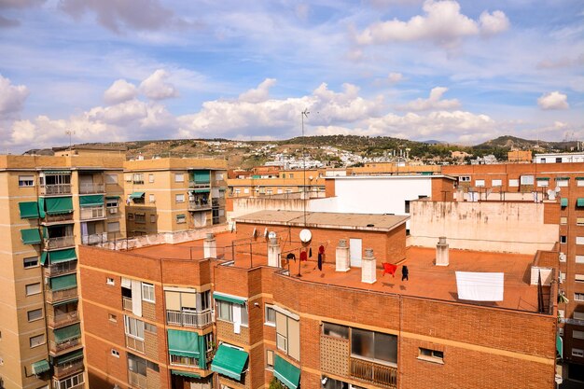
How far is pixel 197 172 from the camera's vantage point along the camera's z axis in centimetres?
4538

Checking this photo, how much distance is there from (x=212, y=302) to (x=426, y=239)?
13.5 m

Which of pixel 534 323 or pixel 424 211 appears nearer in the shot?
pixel 534 323

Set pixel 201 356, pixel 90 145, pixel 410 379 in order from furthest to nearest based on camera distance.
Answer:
pixel 90 145
pixel 201 356
pixel 410 379

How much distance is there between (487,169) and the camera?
59.9 m

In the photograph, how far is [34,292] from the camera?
29188mm

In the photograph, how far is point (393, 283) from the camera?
17.4 metres

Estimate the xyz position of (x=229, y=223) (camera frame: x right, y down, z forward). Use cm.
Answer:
(-500, 233, 3284)

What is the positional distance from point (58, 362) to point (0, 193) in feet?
42.3

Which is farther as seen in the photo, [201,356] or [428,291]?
[201,356]

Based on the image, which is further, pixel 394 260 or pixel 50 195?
pixel 50 195

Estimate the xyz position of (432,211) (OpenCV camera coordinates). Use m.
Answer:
(8.59, 1.03, 24.95)

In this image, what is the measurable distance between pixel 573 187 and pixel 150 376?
5052 centimetres

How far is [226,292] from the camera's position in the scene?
18.8 m

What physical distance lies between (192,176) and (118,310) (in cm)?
2380

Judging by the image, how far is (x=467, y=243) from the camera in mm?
24000

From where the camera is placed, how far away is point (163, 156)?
1895 inches

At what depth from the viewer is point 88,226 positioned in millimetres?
30453

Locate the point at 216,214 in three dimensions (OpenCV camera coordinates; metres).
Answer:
(-8.96, 2.34, 48.66)

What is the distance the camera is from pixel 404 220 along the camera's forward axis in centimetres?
2231

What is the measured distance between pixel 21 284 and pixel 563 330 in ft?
177

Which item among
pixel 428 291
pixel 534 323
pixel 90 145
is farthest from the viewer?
pixel 90 145

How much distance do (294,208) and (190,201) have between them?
58.2 feet
